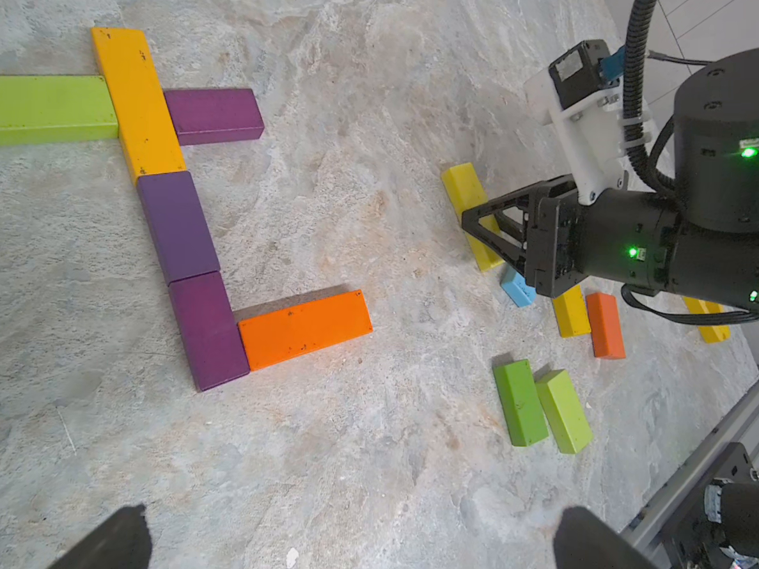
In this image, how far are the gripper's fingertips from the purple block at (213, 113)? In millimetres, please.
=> 248 millimetres.
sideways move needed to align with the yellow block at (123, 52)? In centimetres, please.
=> 13.7 centimetres left.
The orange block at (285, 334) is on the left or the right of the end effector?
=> Left.
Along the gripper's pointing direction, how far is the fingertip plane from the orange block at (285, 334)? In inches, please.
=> 6.0 inches.
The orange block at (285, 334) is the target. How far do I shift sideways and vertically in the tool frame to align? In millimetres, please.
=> 42 millimetres left, 56 millimetres down.
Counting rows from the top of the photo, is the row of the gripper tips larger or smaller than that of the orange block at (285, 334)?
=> Larger.
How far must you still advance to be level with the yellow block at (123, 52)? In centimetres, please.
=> 22.0 centimetres.
